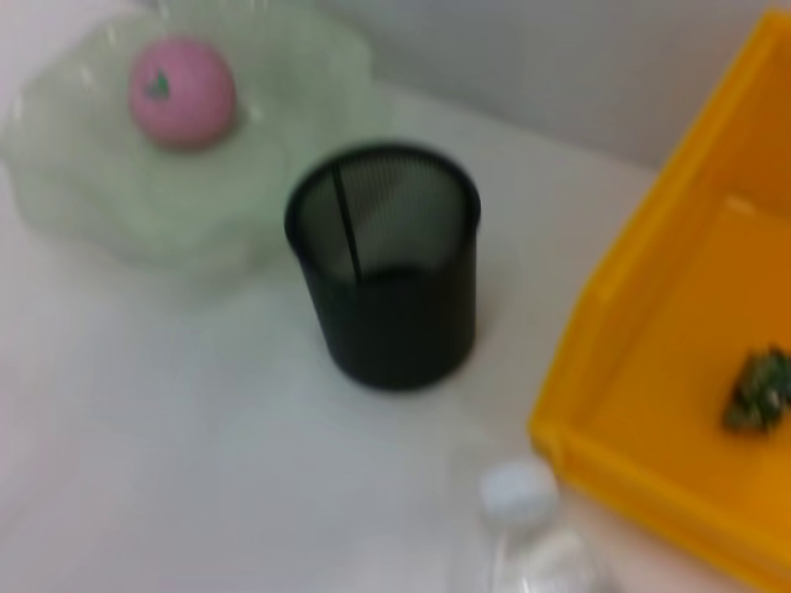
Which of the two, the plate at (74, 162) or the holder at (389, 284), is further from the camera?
The plate is further away.

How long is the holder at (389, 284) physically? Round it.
It's 12 cm long.

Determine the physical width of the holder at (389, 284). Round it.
Best guess: 8 cm.

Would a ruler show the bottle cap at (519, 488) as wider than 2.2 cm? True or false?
true

